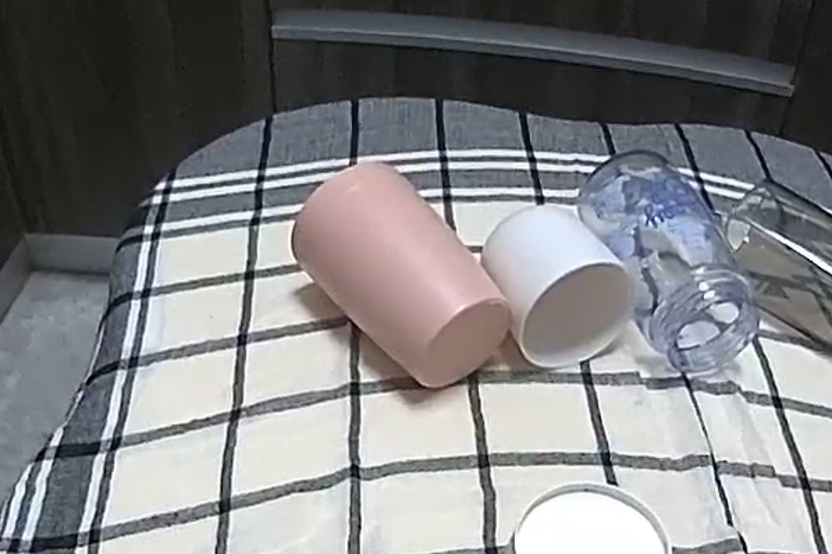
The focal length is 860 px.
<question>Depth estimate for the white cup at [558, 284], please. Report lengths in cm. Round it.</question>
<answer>40</answer>
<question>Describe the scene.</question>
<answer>Several cups and clear containers lie on their sides on a surface covered with a checked cloth. A round white object is partly visible at the bottom edge. Behind the surface are dark panels with a long grey handle or strip.</answer>
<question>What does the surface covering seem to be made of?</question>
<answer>Woven fabric</answer>
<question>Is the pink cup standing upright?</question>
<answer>No, it's lying on its side.</answer>
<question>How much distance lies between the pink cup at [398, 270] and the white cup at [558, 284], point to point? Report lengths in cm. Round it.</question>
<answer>8</answer>
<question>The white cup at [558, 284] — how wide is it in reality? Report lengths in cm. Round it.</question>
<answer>6</answer>
